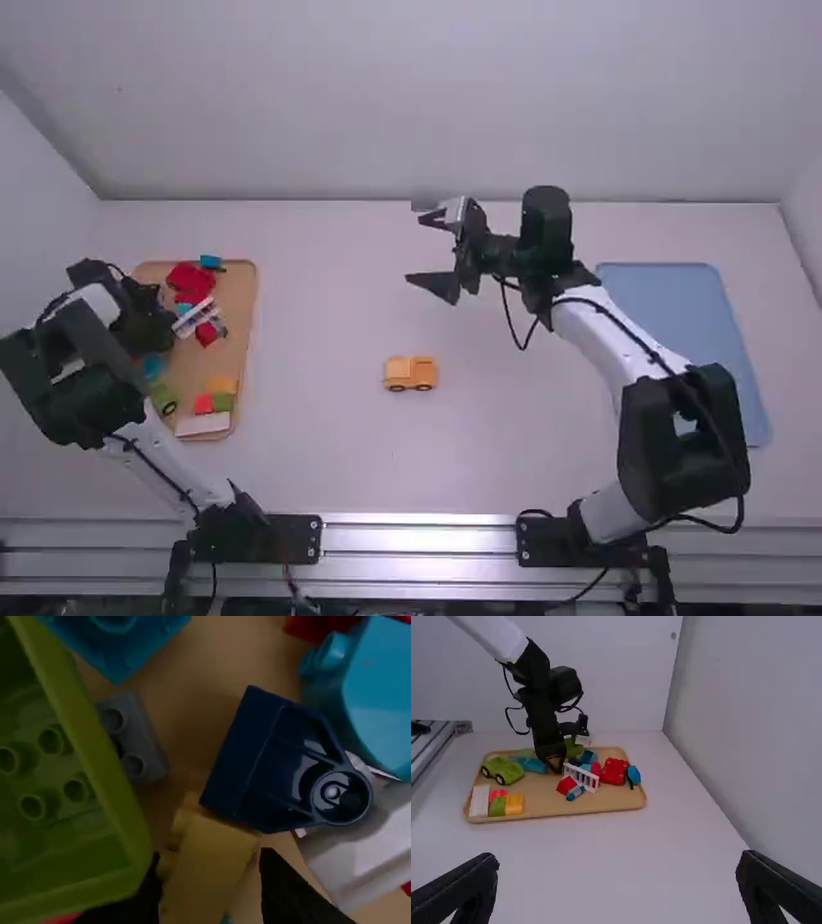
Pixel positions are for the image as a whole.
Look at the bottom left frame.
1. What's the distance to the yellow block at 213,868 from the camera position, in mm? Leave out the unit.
72
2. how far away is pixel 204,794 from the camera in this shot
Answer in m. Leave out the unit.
0.069
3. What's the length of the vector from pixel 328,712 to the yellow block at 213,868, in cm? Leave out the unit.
5.5
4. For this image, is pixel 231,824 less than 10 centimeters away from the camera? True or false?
True
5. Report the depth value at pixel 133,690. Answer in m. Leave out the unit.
0.097
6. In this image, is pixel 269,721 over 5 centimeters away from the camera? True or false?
True
